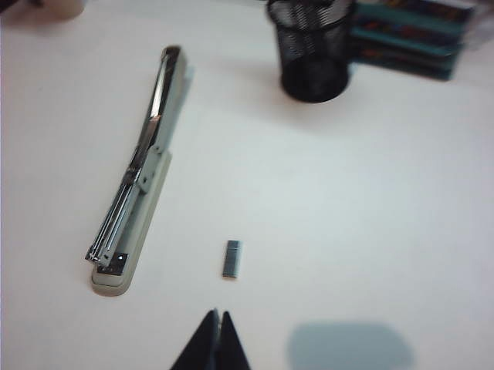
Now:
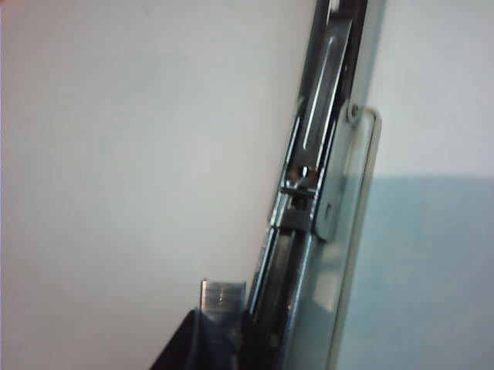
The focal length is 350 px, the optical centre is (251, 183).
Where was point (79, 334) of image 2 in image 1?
[31, 251]
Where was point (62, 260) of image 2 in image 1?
[22, 222]
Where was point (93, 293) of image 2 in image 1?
[41, 233]
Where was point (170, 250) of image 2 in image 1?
[84, 209]
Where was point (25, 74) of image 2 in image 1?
[2, 137]
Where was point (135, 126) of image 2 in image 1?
[71, 161]
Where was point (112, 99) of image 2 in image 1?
[59, 150]
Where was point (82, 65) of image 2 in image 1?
[42, 134]
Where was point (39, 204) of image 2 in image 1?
[8, 199]
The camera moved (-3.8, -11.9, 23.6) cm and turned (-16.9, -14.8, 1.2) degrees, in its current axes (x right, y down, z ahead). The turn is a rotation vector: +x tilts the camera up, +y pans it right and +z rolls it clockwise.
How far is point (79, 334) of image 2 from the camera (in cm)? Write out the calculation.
Same point in image 1: (31, 251)
Lens distortion: small
With the camera's turn undone = (31, 251) rotated by (16.9, 14.8, -1.2) degrees = (144, 148)
Parallax in y = 148 − 334 = -186 px
Pixels from centre = 148 − 183 = -35 px
Depth = (focal length × move down − pixels from centre × move ahead) ÷ parallax = (350 × (-11.9) − (-35) × 23.6) ÷ (-186) = (-4165 − (-826)) ÷ (-186) = -3339 ÷ (-186) = 18.0 cm
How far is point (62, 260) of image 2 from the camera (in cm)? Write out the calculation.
Same point in image 1: (22, 222)
Lens distortion: small
With the camera's turn undone = (22, 222) rotated by (16.9, 14.8, -1.2) degrees = (133, 122)
Parallax in y = 122 − 260 = -138 px
Pixels from centre = 122 − 183 = -61 px
Depth = (focal length × move down − pixels from centre × move ahead) ÷ parallax = (350 × (-11.9) − (-61) × 23.6) ÷ (-138) = (-4165 − (-1439.6)) ÷ (-138) = -2725.4 ÷ (-138) = 19.7 cm
